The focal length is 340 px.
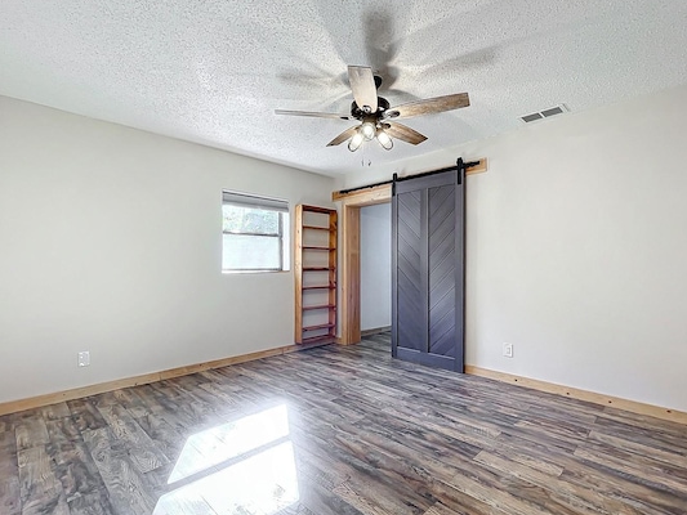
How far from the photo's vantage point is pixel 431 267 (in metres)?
4.15

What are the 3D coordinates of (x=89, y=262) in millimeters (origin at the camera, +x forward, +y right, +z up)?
(3196, -2414, -49)

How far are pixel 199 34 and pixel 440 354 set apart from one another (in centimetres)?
377

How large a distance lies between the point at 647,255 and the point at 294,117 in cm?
325

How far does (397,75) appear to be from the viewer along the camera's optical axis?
2.51 m

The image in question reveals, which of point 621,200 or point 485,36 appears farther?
point 621,200

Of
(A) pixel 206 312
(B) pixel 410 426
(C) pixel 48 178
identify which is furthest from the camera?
(A) pixel 206 312

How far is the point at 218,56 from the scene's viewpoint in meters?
2.29

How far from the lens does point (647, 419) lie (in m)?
2.67

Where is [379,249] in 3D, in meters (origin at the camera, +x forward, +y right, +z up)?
(6.51, 0.69, 0.15)

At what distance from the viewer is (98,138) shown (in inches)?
130

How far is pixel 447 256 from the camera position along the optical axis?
4010mm

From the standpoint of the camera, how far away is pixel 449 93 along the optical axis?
2.78m

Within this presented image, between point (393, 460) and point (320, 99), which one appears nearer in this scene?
point (393, 460)

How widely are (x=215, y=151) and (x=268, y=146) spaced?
697 millimetres

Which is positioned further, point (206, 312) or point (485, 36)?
point (206, 312)

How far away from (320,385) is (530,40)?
10.7 feet

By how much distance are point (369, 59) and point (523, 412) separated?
9.76 ft

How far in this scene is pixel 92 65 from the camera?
7.83ft

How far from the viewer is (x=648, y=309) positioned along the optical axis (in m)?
2.78

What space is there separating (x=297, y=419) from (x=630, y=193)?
335 cm

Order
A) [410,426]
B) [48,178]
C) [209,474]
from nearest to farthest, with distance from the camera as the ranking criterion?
[209,474] < [410,426] < [48,178]

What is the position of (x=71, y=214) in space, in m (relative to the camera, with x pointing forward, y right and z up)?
(3.11, -2.50, 0.39)
